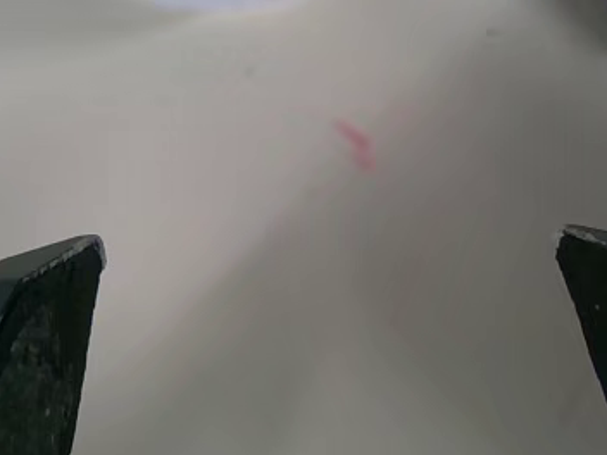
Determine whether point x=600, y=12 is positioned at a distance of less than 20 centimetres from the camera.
no
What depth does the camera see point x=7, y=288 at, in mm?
Point x=7, y=288 sits about 71 millimetres away.
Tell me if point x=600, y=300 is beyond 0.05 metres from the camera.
yes
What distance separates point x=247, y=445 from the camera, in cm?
I'd say 14.3 centimetres.
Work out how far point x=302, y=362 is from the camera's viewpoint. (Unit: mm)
160 millimetres.
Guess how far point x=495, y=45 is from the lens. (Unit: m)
0.242 metres, roughly.
